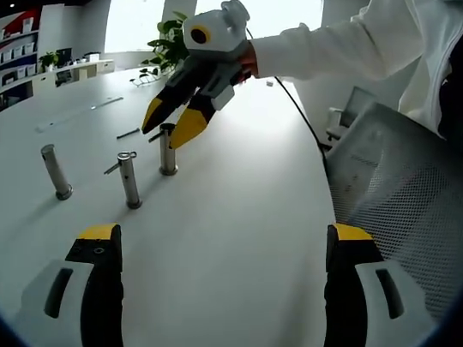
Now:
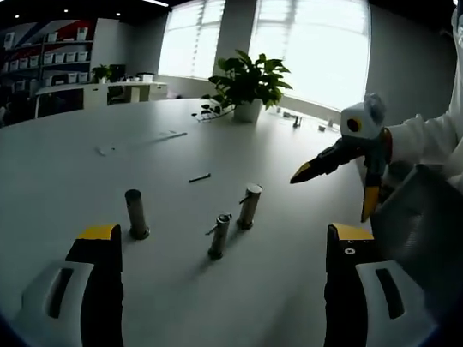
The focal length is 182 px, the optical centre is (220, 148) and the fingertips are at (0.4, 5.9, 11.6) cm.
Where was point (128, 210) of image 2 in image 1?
[46, 167]
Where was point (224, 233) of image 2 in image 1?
[129, 173]
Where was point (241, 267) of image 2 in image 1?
[161, 215]
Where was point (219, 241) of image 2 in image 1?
[127, 184]
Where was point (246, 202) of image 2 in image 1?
[161, 142]
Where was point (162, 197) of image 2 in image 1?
[89, 156]
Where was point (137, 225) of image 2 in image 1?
[59, 185]
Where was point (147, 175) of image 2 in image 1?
[79, 140]
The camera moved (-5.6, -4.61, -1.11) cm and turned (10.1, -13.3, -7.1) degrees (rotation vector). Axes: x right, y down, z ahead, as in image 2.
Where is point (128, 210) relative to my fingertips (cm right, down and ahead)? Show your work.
Match in image 1: (46, 167)
Lens distortion: too large to triangulate
Estimated depth ~ 17.8 cm
Right of the camera ~ -10.4 cm
Down from the camera ~ 6.9 cm
From the fingertips = (right, down, depth) - fingertips = (-10.4, 6.9, 17.8) - (0.4, 5.9, 11.6) = (-10.8, 1.0, 6.2) cm
Between the fingers? no
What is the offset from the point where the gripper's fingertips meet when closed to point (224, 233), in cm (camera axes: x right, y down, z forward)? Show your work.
Match in image 1: (129, 173)
Lens distortion: too large to triangulate
Estimated depth ~ 17.5 cm
Right of the camera ~ 0.3 cm
Down from the camera ~ 8.8 cm
From the fingertips = (right, down, depth) - fingertips = (0.3, 8.8, 17.5) - (0.4, 5.9, 11.6) = (-0.1, 2.9, 5.9) cm
Between the fingers? no
